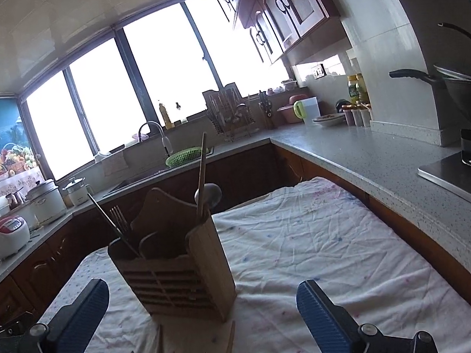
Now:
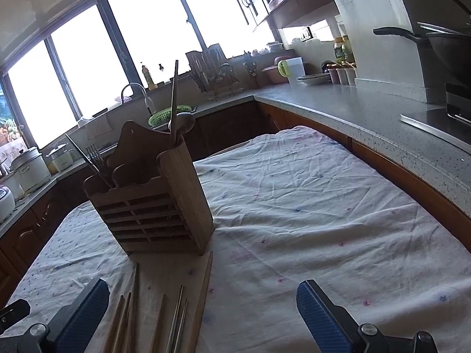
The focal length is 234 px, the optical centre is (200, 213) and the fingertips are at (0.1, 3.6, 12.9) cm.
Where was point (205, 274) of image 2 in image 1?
[228, 343]
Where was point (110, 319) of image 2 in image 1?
out of view
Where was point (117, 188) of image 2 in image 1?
[143, 259]
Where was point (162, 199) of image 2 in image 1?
[188, 275]
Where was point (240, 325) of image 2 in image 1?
out of view
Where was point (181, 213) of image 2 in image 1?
[206, 288]
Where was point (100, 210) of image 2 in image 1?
[124, 274]
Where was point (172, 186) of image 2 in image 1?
[199, 264]
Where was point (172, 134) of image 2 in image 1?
[199, 207]
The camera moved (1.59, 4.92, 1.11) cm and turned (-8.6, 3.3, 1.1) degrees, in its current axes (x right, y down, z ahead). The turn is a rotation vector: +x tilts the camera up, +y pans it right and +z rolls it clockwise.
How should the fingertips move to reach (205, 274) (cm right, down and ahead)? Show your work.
Match in image 1: (228, 343)
Lens distortion: too large to triangulate
Depth by eye: about 26.9 cm
Right of the camera: about 0.6 cm
Down from the camera: about 7.2 cm
Offset = (right, down, depth) - fingertips = (0.6, 7.2, 26.9) - (0.1, 3.6, 12.9) = (0.5, 3.6, 14.0) cm
Would closing now pinch that exact spot? no
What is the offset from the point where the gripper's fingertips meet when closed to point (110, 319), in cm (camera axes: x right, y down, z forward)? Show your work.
Match in image 1: out of view, so can't triangulate
Depth by eye: about 25.9 cm
Right of the camera: about -11.5 cm
Down from the camera: about 13.4 cm
Offset = (right, down, depth) - fingertips = (-11.5, 13.4, 25.9) - (0.1, 3.6, 12.9) = (-11.6, 9.8, 13.0) cm
Would closing now pinch that exact spot? no
